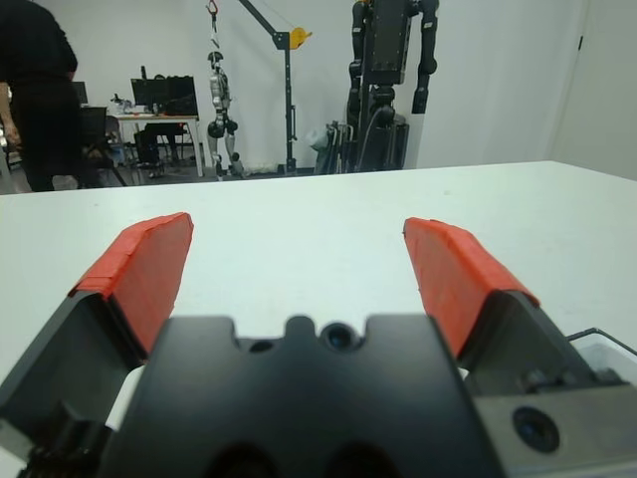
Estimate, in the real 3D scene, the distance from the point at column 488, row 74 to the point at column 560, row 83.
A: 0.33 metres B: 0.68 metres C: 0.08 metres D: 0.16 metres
B
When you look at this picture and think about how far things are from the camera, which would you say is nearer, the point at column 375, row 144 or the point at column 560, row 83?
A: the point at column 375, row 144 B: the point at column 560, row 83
A
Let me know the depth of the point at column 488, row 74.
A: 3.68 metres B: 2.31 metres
B
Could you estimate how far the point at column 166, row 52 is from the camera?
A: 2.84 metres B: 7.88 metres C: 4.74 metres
A
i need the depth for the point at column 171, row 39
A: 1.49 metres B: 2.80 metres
B
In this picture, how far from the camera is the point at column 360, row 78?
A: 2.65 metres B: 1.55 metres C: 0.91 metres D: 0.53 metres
B
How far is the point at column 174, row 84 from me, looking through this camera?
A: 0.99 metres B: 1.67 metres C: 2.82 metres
C
